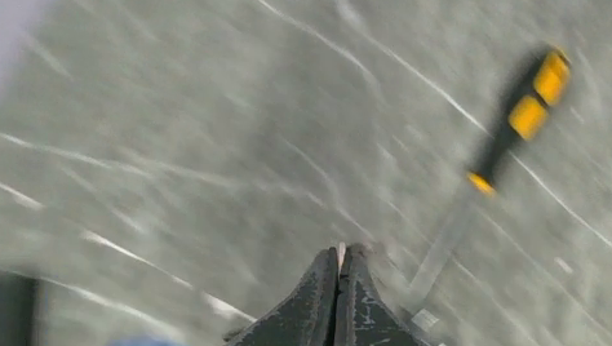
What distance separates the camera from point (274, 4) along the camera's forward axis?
451 mm

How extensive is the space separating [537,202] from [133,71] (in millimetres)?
331

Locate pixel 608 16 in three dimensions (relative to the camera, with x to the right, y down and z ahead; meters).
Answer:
(0.206, -0.107, 0.363)

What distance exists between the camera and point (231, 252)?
0.400 m

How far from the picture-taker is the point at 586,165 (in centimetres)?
33.9

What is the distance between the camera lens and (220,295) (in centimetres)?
39.3

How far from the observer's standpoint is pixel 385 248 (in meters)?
0.365

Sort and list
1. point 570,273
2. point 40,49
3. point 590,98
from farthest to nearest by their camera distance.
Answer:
point 40,49
point 590,98
point 570,273

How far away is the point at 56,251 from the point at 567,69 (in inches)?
15.67

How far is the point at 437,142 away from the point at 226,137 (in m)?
0.157

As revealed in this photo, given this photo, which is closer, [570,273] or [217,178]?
[570,273]

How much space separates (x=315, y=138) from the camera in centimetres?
40.5

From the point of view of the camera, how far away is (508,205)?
34.8cm

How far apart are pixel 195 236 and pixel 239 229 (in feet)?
0.112

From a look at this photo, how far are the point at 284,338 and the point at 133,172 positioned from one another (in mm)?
381

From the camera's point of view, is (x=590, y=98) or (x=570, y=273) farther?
(x=590, y=98)

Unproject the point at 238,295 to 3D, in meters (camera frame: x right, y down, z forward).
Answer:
(-0.046, 0.085, 0.389)

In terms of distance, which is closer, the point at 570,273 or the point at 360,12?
the point at 570,273

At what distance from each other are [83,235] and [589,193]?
36.6 cm

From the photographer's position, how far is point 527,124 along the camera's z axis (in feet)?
1.103

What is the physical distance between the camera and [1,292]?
421 millimetres

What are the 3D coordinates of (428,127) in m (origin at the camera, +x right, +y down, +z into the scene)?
(0.085, -0.031, 0.381)

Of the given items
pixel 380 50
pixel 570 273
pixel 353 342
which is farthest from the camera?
pixel 380 50
